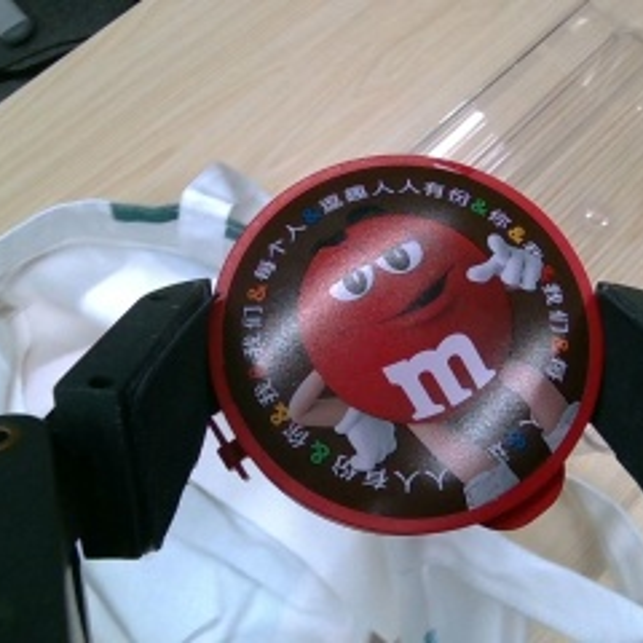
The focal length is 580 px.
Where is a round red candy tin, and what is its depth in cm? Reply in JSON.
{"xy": [405, 325], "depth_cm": 9.2}
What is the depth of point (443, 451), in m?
0.087
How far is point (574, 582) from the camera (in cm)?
21.6
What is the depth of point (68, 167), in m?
0.373
